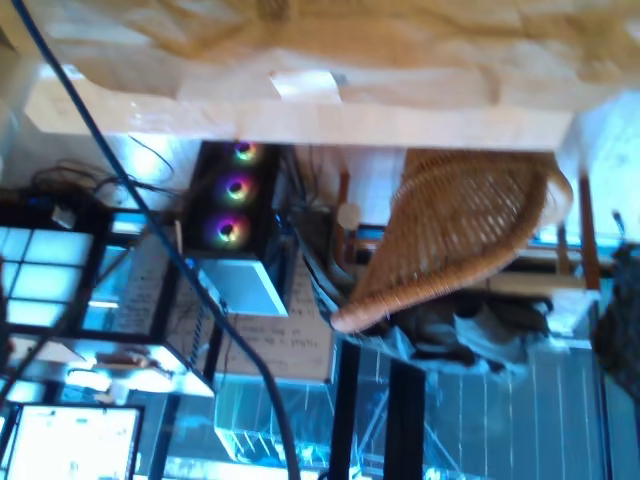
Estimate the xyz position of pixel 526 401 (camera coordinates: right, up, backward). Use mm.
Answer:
(1041, -785, -3060)

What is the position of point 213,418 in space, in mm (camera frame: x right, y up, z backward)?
(-490, -820, -2877)

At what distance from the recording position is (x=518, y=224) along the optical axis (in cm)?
115.2

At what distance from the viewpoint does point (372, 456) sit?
9.220ft

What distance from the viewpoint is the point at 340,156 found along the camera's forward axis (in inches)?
72.85

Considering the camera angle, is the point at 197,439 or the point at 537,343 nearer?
the point at 537,343

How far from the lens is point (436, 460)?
2.906m

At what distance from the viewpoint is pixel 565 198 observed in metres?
1.272

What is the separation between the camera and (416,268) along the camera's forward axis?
3.748 ft

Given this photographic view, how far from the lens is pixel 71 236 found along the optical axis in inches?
98.22

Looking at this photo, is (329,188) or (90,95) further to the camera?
(329,188)

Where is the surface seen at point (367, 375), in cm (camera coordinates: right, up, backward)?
(23.8, -62.8, -291.1)

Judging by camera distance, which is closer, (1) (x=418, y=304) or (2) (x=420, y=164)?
(2) (x=420, y=164)

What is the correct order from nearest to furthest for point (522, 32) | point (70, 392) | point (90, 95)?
point (522, 32), point (90, 95), point (70, 392)

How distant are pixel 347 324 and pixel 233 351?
1.235 meters

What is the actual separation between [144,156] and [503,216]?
1.333 meters

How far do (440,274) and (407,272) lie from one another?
6.2cm

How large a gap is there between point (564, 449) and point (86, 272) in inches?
92.75

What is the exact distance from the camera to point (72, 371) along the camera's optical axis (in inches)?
77.08

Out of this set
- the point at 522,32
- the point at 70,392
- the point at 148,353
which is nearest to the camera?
the point at 522,32

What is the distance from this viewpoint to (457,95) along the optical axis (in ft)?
2.339

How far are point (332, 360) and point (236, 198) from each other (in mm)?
906

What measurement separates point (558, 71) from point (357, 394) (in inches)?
93.64
